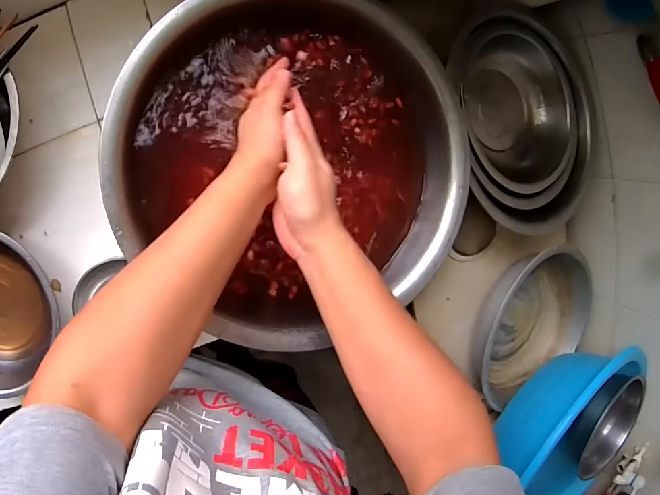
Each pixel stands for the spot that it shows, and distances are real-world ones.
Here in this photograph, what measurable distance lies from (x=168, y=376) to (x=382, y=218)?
0.343 m

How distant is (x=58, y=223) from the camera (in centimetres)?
44.1

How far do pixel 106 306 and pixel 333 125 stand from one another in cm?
33.6

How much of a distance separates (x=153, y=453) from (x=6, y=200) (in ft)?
1.230

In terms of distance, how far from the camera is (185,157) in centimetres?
41.4

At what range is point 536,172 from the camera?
0.590 metres

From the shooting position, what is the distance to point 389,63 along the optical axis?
498 mm

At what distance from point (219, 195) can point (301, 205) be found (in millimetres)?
70

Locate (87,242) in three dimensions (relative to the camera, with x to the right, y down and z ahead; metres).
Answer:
(-0.309, -0.008, 0.470)

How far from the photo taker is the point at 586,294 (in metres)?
0.689

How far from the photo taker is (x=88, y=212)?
46.1 centimetres

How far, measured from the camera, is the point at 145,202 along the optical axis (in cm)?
40.1

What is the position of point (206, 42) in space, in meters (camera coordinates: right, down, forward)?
(-0.127, -0.228, 0.403)

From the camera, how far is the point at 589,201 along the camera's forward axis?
0.666 m

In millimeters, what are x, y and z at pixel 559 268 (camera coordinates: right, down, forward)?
(433, 35, 690)

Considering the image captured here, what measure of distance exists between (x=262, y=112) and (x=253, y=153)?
4.2 centimetres

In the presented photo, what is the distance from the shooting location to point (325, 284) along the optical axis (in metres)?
0.368

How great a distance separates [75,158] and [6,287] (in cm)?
19.2
